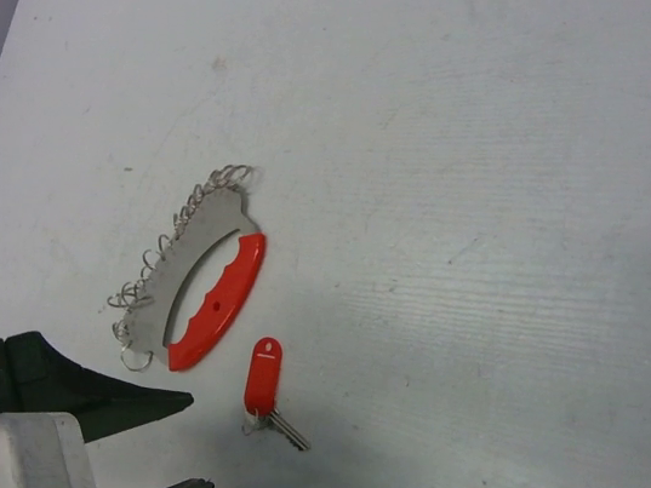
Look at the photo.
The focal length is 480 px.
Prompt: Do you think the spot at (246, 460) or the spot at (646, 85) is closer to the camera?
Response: the spot at (646, 85)

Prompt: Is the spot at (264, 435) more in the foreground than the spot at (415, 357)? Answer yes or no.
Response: no

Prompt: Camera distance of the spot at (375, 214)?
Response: 27.9 centimeters

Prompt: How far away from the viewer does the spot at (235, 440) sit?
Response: 30.1 centimeters

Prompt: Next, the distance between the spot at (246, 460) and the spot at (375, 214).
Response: 17.0 centimeters

